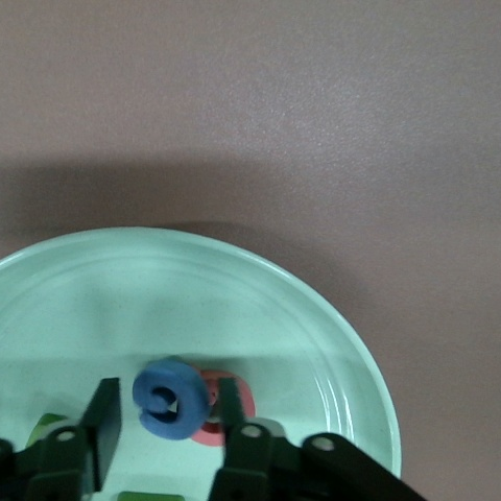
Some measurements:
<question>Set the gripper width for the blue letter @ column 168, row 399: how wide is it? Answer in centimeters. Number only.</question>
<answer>2.8</answer>
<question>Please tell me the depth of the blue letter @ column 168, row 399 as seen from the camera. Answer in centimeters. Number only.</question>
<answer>15.4</answer>
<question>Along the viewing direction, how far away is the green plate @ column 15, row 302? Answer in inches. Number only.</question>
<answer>6.3</answer>
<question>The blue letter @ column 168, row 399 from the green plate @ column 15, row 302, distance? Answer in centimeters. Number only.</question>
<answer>7.1</answer>
